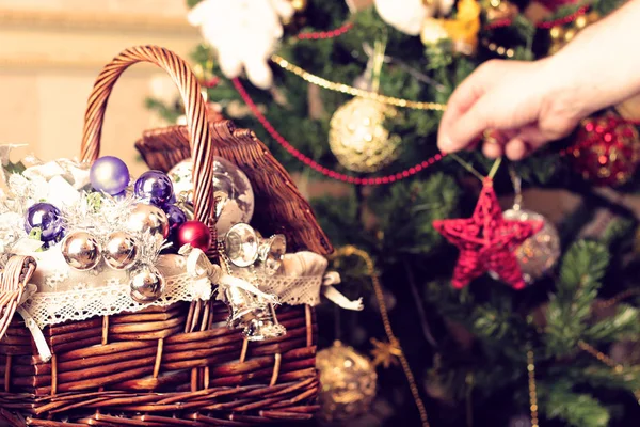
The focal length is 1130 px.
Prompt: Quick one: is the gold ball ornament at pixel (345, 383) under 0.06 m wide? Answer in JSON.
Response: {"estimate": false}

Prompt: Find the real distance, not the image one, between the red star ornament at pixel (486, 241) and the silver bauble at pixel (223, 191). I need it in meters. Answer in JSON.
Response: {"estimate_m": 0.305}

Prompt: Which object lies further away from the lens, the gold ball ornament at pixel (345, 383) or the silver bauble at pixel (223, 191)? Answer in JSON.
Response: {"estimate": "gold ball ornament"}

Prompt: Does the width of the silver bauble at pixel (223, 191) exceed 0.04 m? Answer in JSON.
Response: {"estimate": true}

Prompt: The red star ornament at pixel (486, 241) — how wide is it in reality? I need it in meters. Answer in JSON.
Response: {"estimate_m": 0.107}

